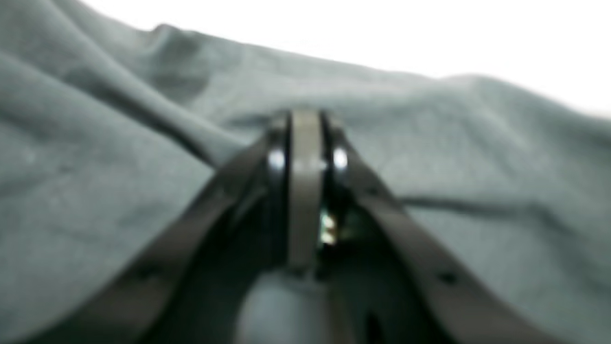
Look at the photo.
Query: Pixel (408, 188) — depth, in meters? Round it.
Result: 0.13 m
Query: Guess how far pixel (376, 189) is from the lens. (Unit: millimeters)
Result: 88 mm
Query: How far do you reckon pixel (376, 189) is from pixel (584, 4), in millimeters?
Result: 108 mm
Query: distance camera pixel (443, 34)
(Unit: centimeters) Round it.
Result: 12 cm
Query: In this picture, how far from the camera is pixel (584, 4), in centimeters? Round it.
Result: 13 cm
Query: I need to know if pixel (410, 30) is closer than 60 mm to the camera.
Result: No
